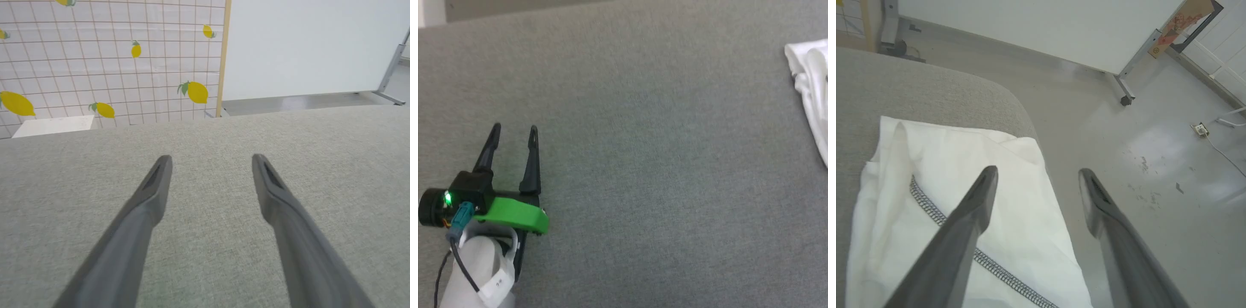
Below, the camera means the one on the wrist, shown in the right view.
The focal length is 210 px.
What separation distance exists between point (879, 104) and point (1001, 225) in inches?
7.64

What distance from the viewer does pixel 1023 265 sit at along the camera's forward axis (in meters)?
0.189

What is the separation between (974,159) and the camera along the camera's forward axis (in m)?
0.206

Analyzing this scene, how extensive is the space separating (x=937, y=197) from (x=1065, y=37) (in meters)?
1.039

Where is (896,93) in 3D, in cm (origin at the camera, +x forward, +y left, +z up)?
(24.8, 17.8, 7.4)

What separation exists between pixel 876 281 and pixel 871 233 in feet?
0.114

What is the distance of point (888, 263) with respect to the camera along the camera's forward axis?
14.5 centimetres

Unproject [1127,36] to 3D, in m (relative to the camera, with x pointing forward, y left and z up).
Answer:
(1.081, -0.442, 0.598)

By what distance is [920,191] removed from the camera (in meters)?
0.164

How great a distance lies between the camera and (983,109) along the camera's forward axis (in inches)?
12.00

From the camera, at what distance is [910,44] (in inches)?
33.87

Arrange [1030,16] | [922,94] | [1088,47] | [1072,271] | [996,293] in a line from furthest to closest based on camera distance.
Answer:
[1088,47], [1030,16], [922,94], [1072,271], [996,293]

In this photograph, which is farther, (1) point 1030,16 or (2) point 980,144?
(1) point 1030,16

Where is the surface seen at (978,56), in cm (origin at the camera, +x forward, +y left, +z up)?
(101.1, 30.4, 47.4)

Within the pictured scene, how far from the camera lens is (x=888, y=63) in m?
0.274

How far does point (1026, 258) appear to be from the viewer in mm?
192

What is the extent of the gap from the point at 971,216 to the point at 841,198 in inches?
6.18

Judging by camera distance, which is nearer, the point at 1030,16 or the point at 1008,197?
the point at 1008,197

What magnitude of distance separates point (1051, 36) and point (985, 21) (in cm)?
31.0

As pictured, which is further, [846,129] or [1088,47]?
[1088,47]

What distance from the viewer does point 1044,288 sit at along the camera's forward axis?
0.187 m

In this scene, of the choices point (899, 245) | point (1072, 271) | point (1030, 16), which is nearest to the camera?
point (899, 245)

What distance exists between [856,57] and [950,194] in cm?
24.3
